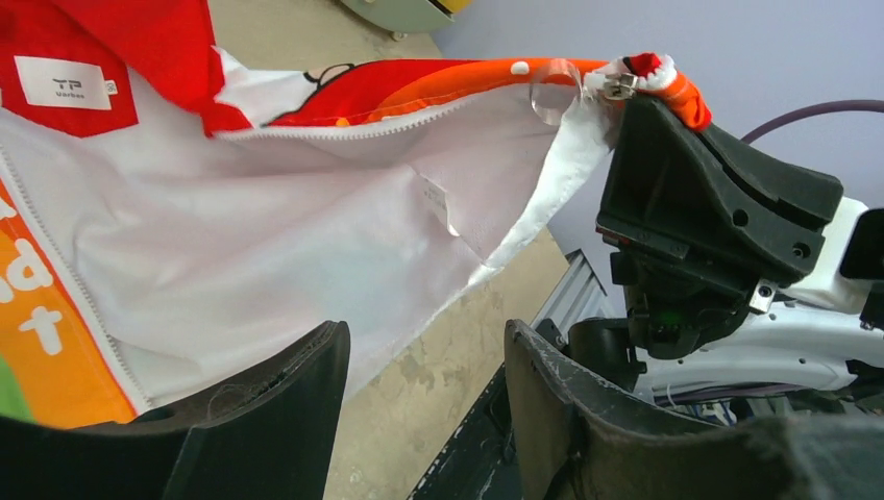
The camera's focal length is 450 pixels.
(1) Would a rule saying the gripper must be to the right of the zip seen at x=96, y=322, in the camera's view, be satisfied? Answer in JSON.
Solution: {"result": "yes"}
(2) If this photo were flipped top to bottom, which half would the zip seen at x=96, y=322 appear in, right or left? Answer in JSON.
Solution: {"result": "left"}
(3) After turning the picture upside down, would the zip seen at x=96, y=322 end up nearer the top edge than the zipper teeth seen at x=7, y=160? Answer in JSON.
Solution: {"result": "yes"}
